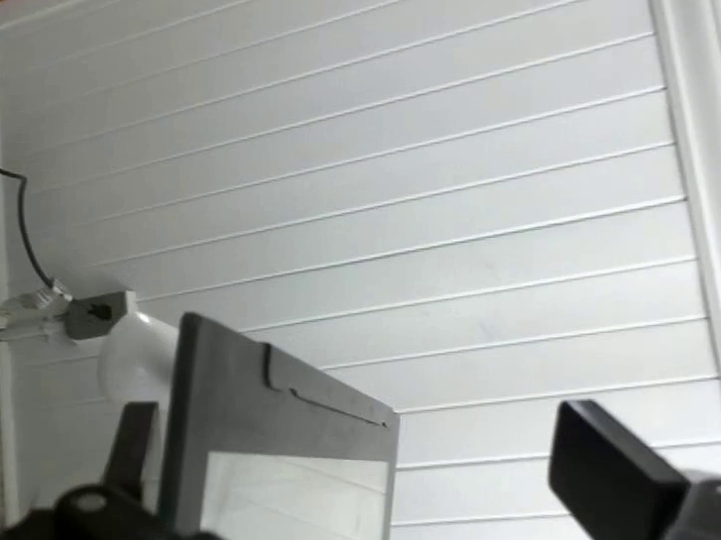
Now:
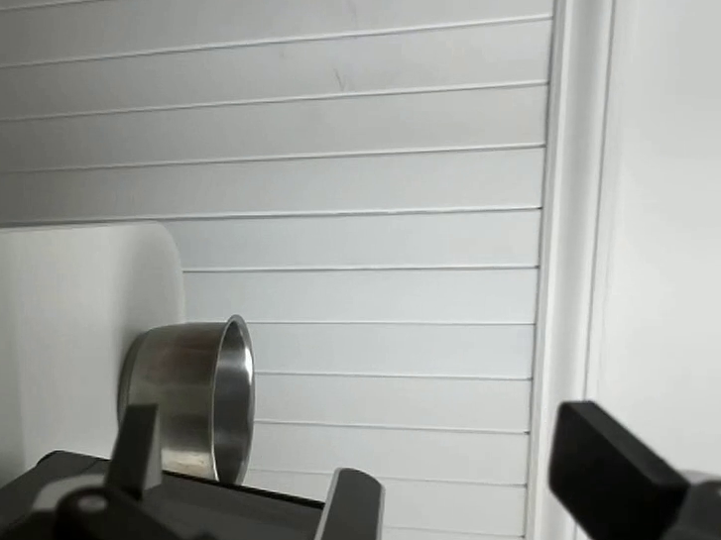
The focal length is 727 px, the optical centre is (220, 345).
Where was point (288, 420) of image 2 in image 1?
out of view
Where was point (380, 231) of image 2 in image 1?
hidden
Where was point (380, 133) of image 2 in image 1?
[537, 377]
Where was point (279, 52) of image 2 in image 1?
[422, 311]
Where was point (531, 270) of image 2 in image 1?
out of view
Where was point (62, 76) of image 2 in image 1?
hidden
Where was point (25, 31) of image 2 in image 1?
[179, 313]
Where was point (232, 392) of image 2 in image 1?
out of view
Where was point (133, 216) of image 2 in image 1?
hidden
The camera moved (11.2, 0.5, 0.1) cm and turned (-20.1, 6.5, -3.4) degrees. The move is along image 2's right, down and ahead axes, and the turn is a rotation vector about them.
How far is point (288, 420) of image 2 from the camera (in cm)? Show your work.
Same point in image 1: out of view, so can't triangulate
Depth by eye ~ 117.4 cm
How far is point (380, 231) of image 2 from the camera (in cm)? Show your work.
Same point in image 1: hidden, so can't triangulate
Depth by eye ~ 107.2 cm
